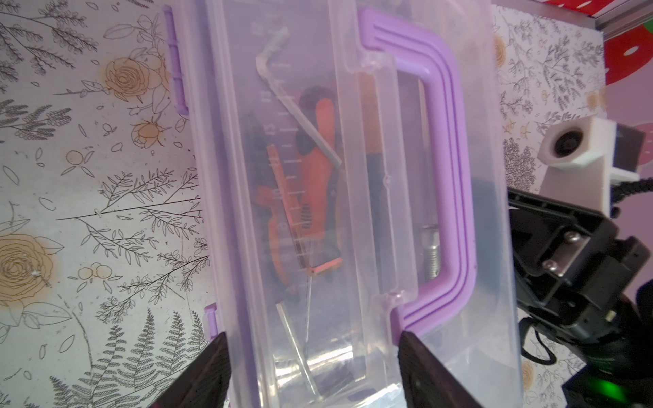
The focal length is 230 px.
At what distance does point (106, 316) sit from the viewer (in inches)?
6.56

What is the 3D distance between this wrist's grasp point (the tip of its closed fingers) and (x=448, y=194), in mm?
85

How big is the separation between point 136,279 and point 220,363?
0.452 ft

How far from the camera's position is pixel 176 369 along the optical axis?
0.593ft

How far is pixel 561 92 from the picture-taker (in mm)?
336

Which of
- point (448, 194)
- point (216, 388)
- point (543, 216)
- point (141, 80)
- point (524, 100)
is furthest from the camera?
point (524, 100)

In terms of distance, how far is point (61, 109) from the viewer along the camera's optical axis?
0.158 meters

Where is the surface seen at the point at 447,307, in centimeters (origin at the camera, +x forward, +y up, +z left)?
(11.0, -4.2, -6.3)

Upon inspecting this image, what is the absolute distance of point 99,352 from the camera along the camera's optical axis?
0.542 feet

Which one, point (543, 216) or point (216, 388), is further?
point (543, 216)

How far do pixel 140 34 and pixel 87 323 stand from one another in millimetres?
203

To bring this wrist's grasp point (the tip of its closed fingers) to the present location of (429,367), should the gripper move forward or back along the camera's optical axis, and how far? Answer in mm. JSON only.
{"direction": "back", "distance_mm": 23}

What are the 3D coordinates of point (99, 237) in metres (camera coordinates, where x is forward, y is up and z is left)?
(0.165, -0.016, 0.157)

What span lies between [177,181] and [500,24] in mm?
420

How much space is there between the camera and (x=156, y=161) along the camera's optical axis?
0.176m

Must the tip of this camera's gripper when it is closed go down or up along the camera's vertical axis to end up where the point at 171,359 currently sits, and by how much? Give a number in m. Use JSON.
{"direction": "down", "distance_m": 0.056}

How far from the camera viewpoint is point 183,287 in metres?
0.182

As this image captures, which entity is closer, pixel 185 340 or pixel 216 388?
pixel 216 388

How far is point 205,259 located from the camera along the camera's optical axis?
7.36 inches

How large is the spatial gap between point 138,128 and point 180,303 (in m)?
0.130

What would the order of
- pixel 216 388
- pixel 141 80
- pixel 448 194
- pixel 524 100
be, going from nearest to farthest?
1. pixel 216 388
2. pixel 448 194
3. pixel 141 80
4. pixel 524 100

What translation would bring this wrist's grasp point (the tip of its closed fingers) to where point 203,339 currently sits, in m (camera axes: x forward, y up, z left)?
(0.092, -0.045, 0.092)

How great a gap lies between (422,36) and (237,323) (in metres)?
0.129

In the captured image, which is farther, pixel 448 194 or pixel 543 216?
pixel 543 216

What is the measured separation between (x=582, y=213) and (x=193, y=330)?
27.8 cm

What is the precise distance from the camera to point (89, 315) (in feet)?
0.536

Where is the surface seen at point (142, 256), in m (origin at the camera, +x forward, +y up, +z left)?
(0.173, -0.030, 0.132)
